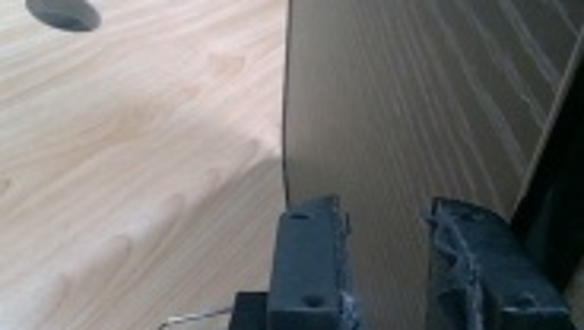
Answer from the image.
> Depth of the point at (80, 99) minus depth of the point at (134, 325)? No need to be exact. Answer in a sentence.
The depth of the point at (80, 99) exceeds that of the point at (134, 325) by 11 cm.
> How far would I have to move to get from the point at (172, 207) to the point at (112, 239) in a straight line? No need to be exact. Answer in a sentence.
The distance separating the point at (172, 207) and the point at (112, 239) is roughly 4 cm.
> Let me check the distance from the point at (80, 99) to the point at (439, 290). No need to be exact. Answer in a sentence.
Measured point to point, the point at (80, 99) and the point at (439, 290) are 37 cm apart.
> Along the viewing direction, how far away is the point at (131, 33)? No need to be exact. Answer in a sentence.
The photo places the point at (131, 33) at a depth of 50 cm.
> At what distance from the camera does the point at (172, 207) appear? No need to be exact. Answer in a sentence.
The distance between the lens and the point at (172, 207) is 39 cm.
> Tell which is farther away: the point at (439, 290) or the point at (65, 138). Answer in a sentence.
Given the point at (439, 290) and the point at (65, 138), the farther one from the lens is the point at (65, 138).
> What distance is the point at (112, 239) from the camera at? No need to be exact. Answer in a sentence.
The camera is separated from the point at (112, 239) by 35 cm.
